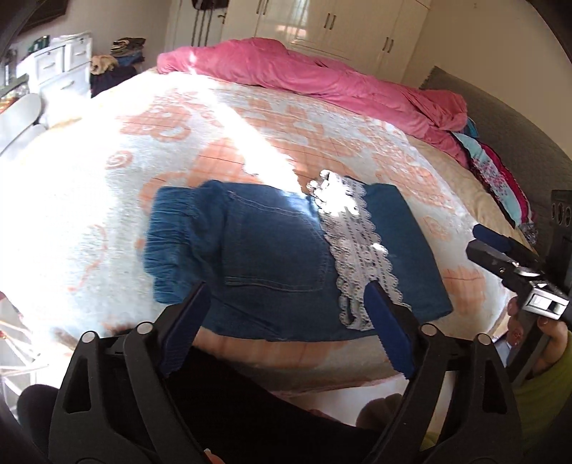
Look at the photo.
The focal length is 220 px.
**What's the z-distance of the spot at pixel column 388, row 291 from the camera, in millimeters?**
216 millimeters

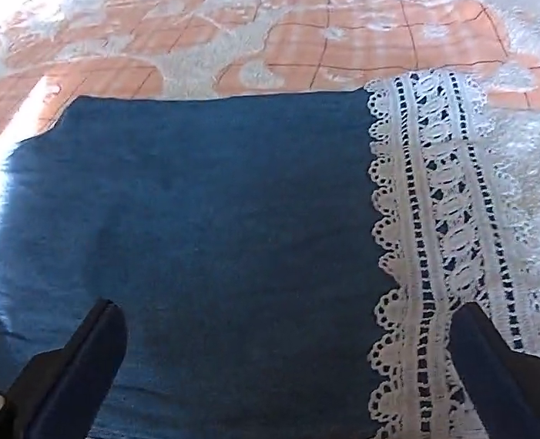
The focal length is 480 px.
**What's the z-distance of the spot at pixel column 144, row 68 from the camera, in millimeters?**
414 millimeters

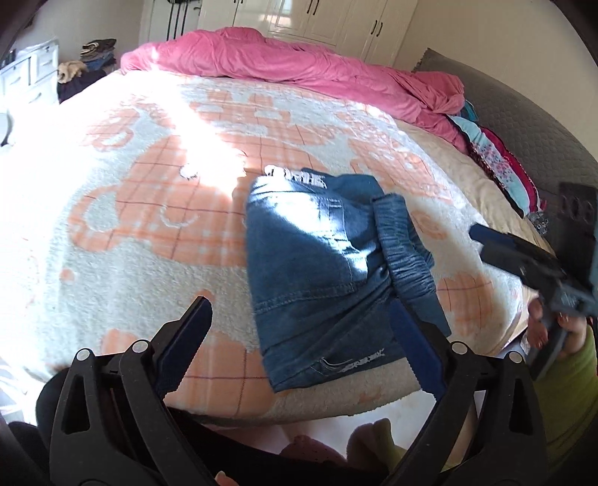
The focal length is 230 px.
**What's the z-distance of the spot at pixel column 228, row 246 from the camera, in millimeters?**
210 millimeters

